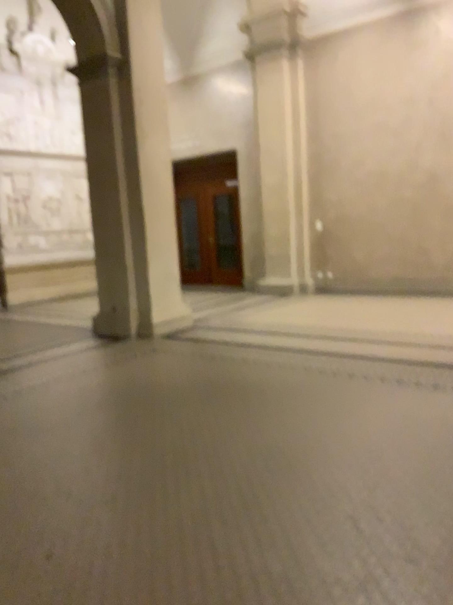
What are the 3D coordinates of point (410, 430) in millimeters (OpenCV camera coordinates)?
(1017, 737, 2814)

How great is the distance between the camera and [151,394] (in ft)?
12.2

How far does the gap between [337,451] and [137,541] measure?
1131 millimetres

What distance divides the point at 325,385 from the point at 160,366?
1.51 metres

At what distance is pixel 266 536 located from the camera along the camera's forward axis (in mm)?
1925

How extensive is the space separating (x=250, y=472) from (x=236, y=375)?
1.63 metres

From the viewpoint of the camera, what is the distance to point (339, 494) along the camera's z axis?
7.21 ft

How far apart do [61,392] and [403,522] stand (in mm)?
2755

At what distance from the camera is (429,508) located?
2066 mm

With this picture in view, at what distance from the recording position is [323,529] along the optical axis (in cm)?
195

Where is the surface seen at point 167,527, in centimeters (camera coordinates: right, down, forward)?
(-23, 91, 203)

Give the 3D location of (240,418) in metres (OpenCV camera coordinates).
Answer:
(0.09, 0.75, 3.15)

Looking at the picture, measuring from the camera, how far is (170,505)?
2.18 m

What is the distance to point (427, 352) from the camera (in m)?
4.29

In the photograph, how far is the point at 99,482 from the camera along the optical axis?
96.0 inches

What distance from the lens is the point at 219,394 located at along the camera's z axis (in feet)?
11.9

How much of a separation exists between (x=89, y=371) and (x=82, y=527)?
2494 mm
